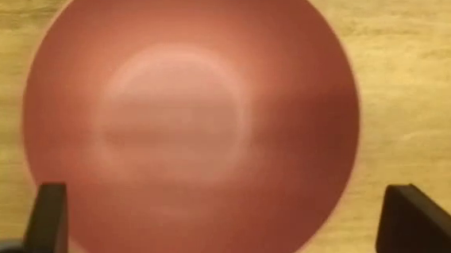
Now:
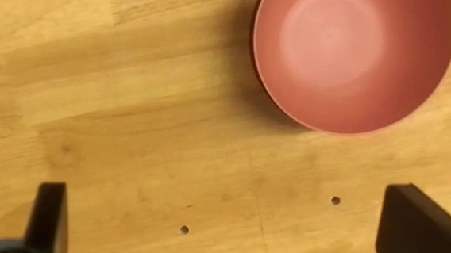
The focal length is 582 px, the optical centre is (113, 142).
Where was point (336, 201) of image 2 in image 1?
out of view
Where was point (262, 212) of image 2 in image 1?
out of view
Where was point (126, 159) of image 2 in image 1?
out of view
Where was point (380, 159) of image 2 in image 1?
out of view
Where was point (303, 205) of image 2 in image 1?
out of view
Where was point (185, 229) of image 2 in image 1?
out of view
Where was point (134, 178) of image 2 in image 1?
out of view
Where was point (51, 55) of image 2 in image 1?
out of view
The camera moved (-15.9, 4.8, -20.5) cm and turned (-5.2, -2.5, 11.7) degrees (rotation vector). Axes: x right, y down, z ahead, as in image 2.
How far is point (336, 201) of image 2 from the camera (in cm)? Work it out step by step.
Match in image 1: out of view, so can't triangulate
Depth: about 60.9 cm
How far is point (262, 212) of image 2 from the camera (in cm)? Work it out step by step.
Match in image 1: out of view, so can't triangulate
Depth: about 61.2 cm
